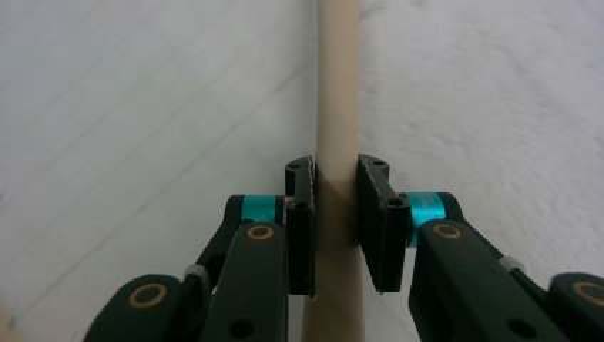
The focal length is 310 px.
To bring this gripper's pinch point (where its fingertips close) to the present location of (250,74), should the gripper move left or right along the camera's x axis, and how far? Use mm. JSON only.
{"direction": "left", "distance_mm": 29}

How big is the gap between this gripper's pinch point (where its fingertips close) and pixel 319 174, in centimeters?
2.7

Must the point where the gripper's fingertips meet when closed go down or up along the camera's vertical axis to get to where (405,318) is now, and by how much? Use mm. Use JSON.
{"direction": "down", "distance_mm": 44}

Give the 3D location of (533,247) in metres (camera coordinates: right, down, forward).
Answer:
(0.082, 0.027, 0.108)

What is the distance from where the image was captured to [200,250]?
11.8 cm

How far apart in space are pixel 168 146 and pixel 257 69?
46mm

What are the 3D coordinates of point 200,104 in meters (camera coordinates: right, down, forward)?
(-0.039, -0.026, 0.121)

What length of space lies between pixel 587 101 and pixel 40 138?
210 millimetres

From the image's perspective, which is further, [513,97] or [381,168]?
[513,97]

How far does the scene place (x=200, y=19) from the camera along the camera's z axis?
123 mm

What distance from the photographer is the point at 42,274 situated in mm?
123

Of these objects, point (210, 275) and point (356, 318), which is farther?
point (356, 318)

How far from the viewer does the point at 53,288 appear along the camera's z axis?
12.2 centimetres

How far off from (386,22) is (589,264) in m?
0.111

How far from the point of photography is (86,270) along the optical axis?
0.122 m

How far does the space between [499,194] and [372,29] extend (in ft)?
0.250

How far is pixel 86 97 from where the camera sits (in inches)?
4.94

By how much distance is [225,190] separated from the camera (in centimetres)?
11.8

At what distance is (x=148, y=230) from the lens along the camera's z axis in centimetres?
12.0

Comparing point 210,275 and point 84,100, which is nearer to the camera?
point 210,275

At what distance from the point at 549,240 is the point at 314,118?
9.4 centimetres

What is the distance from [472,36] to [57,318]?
193mm

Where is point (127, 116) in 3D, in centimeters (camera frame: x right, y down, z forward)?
(-7.0, -2.2, 12.3)

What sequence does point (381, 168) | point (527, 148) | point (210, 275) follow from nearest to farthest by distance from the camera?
point (210, 275)
point (381, 168)
point (527, 148)

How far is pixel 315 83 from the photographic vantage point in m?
0.117

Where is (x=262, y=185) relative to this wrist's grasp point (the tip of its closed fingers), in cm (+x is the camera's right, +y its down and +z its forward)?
(-2.3, -0.3, 0.5)

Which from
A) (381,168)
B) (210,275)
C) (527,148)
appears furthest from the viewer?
(527,148)
